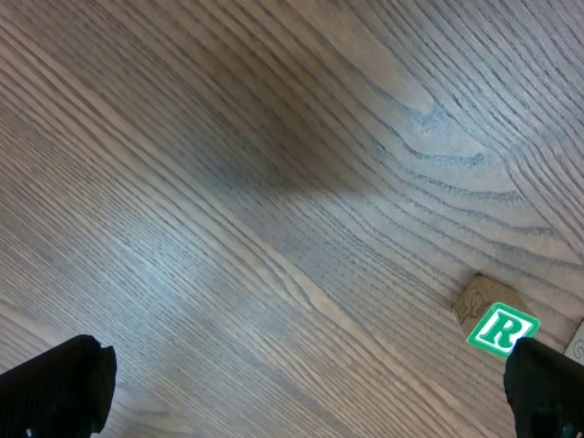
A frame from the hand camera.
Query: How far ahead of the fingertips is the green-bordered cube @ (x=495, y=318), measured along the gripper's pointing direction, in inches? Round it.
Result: 4 inches in the pointing direction.
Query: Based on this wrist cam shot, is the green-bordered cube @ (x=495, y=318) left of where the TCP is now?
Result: no
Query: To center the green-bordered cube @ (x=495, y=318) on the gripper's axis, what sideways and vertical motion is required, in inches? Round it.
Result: It's 4 inches to the right and 3 inches down in the gripper's frame.
